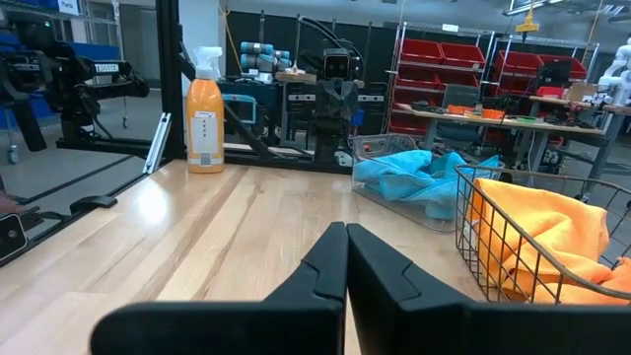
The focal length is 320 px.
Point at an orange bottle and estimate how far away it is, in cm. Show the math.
Pixel: (204, 102)
Endpoints: (205, 47), (205, 172)
Span in pixels = 172 - 47 = 125 px
Real span ≈ 24.6 cm
Depth = focal length * real span / span in pixels = 320 * 24.6 / 125 = 63.0 cm
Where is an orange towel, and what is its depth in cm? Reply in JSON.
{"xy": [564, 223], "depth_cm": 37.6}
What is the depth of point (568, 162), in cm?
364.4
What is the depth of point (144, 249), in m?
0.402
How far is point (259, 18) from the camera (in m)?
4.410
